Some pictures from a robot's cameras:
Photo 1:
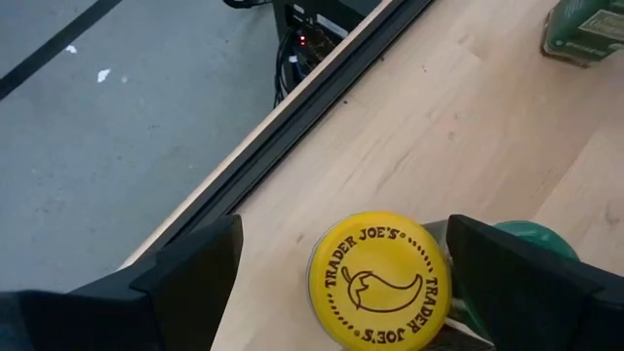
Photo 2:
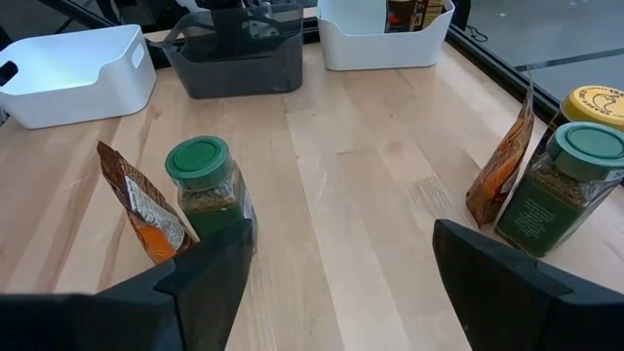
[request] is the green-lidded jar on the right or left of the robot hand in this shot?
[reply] right
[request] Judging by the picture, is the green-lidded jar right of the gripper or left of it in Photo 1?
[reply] right
